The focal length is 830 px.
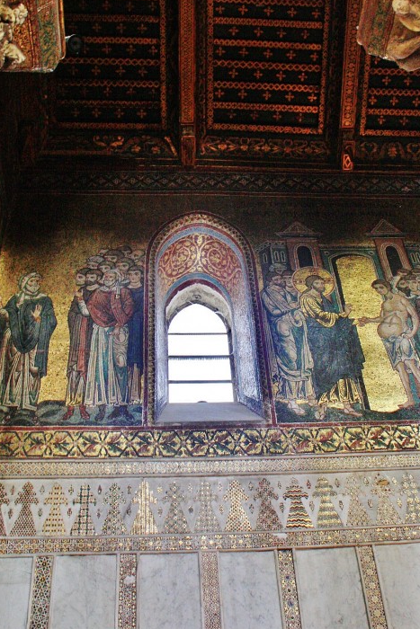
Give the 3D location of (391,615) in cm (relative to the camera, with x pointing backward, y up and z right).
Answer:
(-647, -230, 139)

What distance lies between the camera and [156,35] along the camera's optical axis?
31.7 feet

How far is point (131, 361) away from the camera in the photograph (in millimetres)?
8035

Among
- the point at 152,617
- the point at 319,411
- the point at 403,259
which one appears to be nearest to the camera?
the point at 152,617

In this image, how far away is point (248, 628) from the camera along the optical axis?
6368 millimetres

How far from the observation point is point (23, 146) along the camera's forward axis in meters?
9.60

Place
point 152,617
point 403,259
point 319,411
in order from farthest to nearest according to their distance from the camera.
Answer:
point 403,259 → point 319,411 → point 152,617

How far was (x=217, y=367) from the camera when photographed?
848cm

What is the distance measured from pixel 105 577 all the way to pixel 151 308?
112 inches

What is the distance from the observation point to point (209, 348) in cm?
867

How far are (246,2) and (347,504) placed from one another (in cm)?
586

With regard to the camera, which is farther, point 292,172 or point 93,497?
point 292,172

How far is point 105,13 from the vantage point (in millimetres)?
9467

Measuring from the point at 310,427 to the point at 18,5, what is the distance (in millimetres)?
4357

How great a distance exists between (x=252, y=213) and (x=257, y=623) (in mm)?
4622

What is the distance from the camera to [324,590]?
6553 mm

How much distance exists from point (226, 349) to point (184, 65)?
3.48 metres

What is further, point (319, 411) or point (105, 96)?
point (105, 96)

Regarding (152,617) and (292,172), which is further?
(292,172)

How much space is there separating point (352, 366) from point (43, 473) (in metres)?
3.10

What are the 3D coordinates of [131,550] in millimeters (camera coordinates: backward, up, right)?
(-6707, -1865, -618)

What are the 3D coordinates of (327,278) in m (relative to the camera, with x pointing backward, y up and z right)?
(-8.91, 0.40, 1.28)

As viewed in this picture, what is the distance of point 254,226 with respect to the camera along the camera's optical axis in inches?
365
